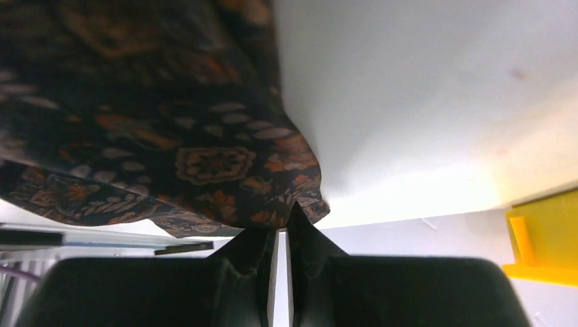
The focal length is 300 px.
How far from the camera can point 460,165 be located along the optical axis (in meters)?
0.118

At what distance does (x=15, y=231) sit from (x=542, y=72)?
0.904ft

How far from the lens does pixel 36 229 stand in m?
0.201

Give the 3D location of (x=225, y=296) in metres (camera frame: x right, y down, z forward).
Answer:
(-0.009, 0.021, 0.045)

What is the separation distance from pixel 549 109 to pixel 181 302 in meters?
0.091

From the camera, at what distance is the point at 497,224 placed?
307mm

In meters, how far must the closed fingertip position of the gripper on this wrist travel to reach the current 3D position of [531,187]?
0.161

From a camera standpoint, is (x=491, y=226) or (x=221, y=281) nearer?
(x=221, y=281)

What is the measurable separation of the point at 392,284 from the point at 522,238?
0.949 ft

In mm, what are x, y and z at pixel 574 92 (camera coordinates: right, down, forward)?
(64, -16, 65)

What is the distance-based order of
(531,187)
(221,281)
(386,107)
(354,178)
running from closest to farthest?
1. (221,281)
2. (386,107)
3. (354,178)
4. (531,187)

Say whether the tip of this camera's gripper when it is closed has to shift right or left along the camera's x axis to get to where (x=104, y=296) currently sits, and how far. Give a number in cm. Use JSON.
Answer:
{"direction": "left", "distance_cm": 1.6}

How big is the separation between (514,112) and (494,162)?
5.4 centimetres

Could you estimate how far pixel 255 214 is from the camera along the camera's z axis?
0.110 m

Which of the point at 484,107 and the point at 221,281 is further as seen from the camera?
the point at 484,107

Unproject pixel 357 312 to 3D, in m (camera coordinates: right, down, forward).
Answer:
(0.008, 0.016, 0.031)

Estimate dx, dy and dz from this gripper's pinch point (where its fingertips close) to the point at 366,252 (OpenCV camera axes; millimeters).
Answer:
(96, 86, 197)

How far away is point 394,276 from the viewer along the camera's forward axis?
3.2cm

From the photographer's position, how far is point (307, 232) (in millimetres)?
92

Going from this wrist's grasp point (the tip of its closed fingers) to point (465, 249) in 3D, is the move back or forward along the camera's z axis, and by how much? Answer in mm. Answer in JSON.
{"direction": "forward", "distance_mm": 170}

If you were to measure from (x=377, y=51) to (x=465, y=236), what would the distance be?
342 millimetres

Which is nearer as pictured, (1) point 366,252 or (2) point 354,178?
(2) point 354,178

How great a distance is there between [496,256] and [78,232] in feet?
1.347

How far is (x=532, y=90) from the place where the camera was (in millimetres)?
62

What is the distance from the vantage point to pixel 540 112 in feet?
0.243

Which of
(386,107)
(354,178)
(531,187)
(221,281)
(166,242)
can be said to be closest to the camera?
(221,281)

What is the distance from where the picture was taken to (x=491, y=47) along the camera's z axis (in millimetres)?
47
